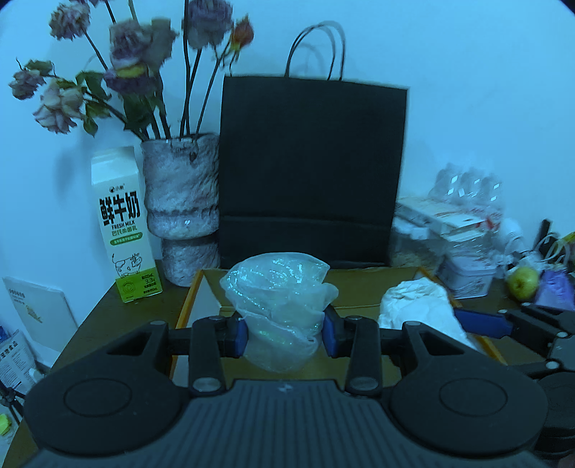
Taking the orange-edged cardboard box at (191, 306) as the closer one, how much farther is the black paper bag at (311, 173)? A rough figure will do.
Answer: 71 mm.
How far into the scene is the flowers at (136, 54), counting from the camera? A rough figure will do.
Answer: 200 mm.
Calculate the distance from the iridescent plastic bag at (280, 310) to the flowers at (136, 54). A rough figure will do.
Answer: 286 mm.
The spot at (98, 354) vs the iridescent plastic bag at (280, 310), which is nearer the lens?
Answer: The spot at (98, 354).
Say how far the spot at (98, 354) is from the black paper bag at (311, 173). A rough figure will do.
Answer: 334 mm.
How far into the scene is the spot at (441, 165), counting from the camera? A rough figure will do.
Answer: 454 mm.
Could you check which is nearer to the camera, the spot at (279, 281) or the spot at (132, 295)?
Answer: The spot at (279, 281).
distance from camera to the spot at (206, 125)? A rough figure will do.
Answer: 429 mm.
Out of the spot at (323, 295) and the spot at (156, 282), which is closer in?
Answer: The spot at (323, 295).
